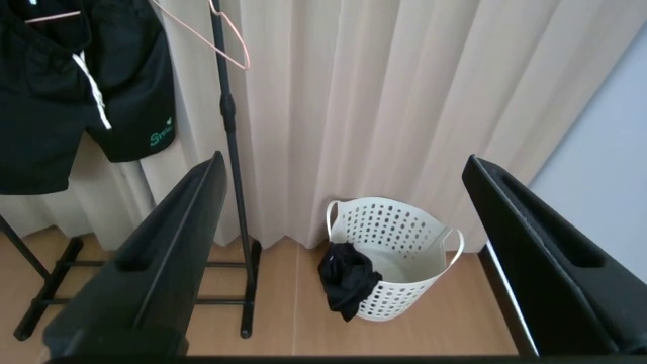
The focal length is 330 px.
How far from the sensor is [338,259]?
3.421 ft

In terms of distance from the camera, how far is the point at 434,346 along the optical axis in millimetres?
1189

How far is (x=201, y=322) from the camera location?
1176mm

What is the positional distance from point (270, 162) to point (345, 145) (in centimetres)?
26.3

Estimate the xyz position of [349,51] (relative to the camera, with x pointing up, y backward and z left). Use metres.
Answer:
(0.337, -0.827, -0.071)

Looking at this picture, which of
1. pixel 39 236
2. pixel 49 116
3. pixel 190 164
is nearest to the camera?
pixel 49 116

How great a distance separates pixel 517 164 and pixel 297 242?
92.8cm

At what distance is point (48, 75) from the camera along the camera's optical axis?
0.634 metres

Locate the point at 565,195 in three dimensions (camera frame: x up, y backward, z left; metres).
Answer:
(-0.041, -1.046, -0.798)

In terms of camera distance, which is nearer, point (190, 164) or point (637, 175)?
point (637, 175)

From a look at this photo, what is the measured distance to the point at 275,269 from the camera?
1364 millimetres

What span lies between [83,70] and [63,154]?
206 millimetres

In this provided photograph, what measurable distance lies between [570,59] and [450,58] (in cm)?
32.5

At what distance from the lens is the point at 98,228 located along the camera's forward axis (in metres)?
1.230

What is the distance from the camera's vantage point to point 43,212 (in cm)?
129.8

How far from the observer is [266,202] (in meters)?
1.224

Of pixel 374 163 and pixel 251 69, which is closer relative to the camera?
pixel 251 69

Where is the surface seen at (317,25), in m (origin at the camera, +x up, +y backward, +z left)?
(0.385, -0.792, 0.008)

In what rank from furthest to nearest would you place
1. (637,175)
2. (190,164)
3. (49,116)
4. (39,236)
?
(39,236) > (190,164) > (637,175) > (49,116)

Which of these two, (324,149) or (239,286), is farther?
(239,286)

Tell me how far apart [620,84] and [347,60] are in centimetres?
74.6

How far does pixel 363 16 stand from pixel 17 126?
0.775 metres

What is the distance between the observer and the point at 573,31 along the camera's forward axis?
791mm
